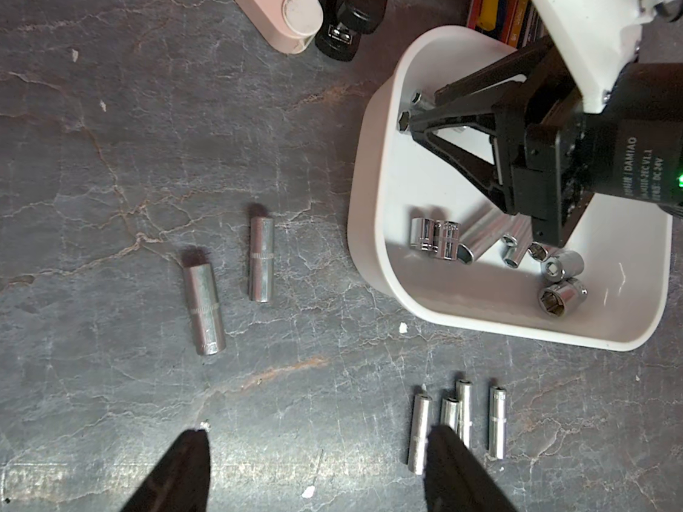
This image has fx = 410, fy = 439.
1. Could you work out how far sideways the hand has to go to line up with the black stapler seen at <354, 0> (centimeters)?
Right: 2.3 centimeters.
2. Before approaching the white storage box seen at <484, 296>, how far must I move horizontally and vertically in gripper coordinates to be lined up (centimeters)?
Right: 13.0 centimeters, then down: 10.5 centimeters.
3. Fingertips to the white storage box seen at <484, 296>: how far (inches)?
10.0 inches.
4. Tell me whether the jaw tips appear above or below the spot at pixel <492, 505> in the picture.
Above.
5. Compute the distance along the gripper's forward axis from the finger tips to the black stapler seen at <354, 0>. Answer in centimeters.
21.0 centimeters.
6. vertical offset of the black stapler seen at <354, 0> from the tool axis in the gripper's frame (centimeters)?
Up: 8.6 centimeters.
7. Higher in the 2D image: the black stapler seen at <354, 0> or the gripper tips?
The black stapler seen at <354, 0>.
